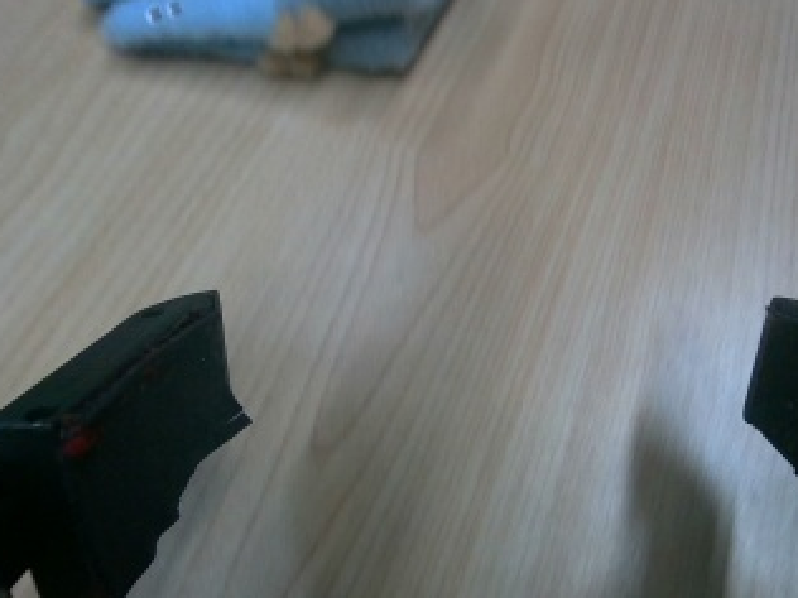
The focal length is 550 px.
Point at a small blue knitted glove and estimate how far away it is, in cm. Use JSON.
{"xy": [281, 31], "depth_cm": 15.4}
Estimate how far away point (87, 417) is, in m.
0.055
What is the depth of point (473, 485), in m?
0.109
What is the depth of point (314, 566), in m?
0.103
